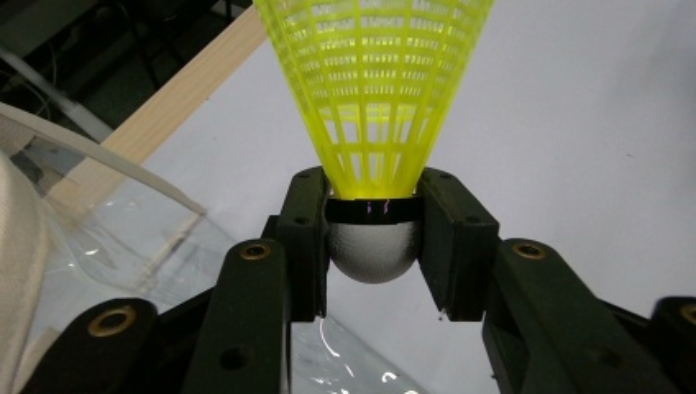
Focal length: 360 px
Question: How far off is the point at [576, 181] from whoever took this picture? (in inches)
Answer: The distance between the lens and the point at [576, 181] is 10.7 inches.

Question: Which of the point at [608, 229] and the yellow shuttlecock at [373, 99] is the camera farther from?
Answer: From the camera's viewpoint, the farther of the point at [608, 229] and the yellow shuttlecock at [373, 99] is the point at [608, 229].

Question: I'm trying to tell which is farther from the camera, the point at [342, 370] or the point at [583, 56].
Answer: Of the point at [342, 370] and the point at [583, 56], the more distant from the viewpoint is the point at [583, 56].

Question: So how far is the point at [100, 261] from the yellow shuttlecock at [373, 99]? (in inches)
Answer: The distance of the point at [100, 261] from the yellow shuttlecock at [373, 99] is about 13.0 inches.

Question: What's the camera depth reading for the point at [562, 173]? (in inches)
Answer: The point at [562, 173] appears at a camera distance of 10.9 inches.

